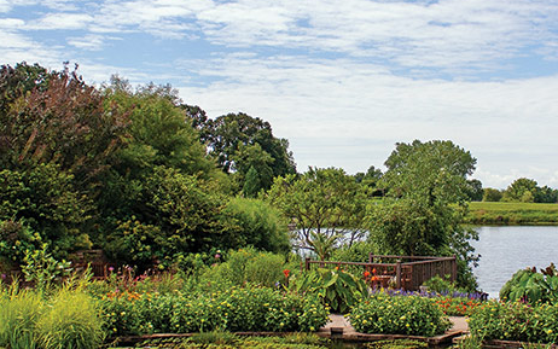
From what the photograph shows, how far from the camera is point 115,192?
48.6 ft

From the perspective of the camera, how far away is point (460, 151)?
36180 mm

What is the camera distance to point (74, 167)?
13.7 m

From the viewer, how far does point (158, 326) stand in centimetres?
881

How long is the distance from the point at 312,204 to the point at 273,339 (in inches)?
422

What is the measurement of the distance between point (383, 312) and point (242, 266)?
445 cm

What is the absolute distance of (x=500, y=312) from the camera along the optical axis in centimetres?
786

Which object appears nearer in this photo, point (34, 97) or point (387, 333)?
point (387, 333)

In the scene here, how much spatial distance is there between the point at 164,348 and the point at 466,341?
10.9 ft

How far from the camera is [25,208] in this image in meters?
12.2

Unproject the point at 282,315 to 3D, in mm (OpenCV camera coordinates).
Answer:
(39, 1733, 8729)

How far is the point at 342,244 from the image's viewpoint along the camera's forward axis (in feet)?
61.9

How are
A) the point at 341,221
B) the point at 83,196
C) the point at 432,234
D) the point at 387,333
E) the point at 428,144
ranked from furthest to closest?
the point at 428,144 > the point at 341,221 > the point at 432,234 > the point at 83,196 > the point at 387,333

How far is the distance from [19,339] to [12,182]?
5.51m

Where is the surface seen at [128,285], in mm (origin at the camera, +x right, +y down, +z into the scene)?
(-2211, 1644, 10677)

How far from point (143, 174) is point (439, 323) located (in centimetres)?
875

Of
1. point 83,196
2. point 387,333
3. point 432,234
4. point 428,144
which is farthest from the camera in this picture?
point 428,144

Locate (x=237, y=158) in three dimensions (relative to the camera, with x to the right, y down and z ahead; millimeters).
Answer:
(-2396, -895, 41989)

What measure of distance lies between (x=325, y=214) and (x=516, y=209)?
3561cm

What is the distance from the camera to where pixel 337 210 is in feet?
61.3

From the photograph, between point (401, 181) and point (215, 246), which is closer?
point (215, 246)

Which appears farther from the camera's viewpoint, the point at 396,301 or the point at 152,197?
the point at 152,197

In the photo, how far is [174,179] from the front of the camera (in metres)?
15.0
